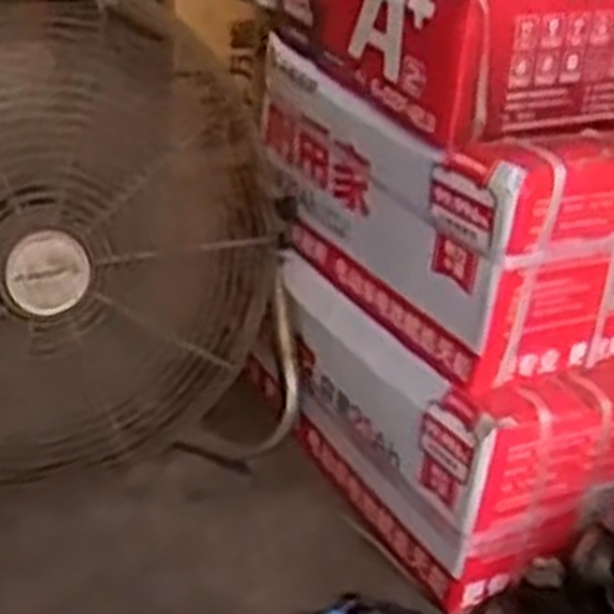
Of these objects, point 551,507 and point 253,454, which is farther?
point 253,454

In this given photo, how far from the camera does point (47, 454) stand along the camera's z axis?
3.156 ft

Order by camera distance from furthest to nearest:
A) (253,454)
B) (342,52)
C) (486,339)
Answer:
(253,454), (342,52), (486,339)

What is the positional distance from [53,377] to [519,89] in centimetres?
44.9

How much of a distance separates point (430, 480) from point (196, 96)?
46.0 centimetres

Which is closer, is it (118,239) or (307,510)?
(118,239)

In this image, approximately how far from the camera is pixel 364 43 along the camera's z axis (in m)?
0.982

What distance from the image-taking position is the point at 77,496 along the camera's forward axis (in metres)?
1.109

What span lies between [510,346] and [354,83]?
27.8cm

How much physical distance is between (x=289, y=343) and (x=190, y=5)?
13.90 inches

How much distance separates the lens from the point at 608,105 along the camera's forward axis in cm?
94.8

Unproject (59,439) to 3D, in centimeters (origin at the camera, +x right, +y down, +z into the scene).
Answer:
(-21.4, 11.5, 96.1)

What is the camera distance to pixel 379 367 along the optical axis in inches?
40.90

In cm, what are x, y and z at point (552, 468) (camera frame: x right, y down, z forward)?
(21.4, 14.1, 96.5)

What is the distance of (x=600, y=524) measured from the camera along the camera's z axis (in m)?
1.009

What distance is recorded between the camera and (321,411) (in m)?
1.143

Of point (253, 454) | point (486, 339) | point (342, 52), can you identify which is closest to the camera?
point (486, 339)

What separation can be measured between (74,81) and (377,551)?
1.687ft

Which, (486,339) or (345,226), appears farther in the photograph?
(345,226)

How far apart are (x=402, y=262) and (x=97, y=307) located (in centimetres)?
27.5

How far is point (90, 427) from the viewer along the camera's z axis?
98.1cm

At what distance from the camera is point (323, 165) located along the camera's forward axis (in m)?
1.092

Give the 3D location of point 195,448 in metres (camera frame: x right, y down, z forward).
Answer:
(-0.117, 0.148, 1.165)
